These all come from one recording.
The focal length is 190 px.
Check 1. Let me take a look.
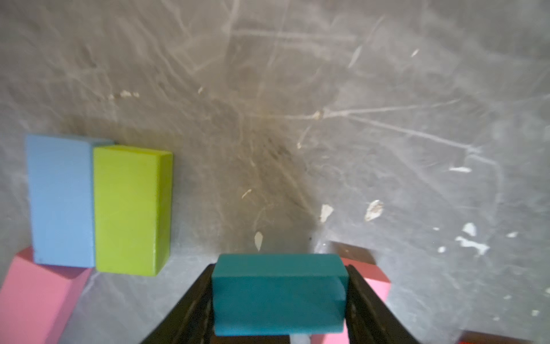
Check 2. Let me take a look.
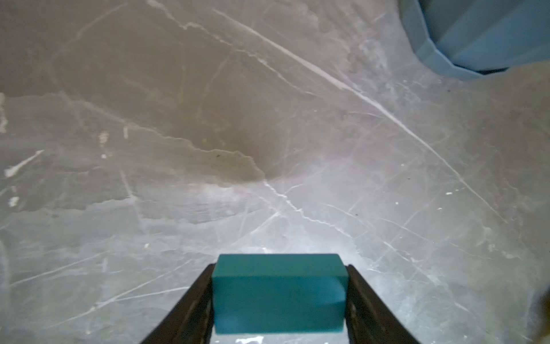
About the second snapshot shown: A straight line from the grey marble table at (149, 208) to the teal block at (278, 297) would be 12.8 cm long.
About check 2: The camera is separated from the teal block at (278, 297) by 8.2 cm.
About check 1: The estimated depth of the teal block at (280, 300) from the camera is 8.2 cm.
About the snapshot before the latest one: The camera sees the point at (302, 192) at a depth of 11.4 cm.
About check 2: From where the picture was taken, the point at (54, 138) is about 14.3 cm away.
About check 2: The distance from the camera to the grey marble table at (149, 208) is 15.5 cm.
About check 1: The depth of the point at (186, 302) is 7.3 cm.
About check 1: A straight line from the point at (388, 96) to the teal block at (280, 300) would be 11.2 cm long.
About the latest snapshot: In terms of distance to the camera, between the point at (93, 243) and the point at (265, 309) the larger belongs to the point at (93, 243).
